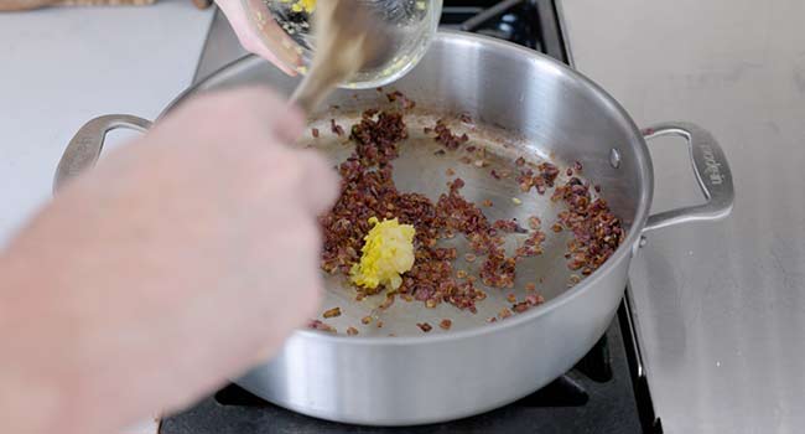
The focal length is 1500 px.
Quick one: depth of the pan handle located at (704, 172)? [centimeters] Format: JSON
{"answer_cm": 87.3}

Am I right that the minced garlic is wider than 2 cm? Format: JSON
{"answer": true}

What's the camera's distance to the minced garlic? [centimeters] Format: JSON
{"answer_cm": 90.1}

What's the distance between the minced garlic located at (384, 254) and the pan handle located at (704, 172)? [centimeters] Format: JSON
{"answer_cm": 19.5}

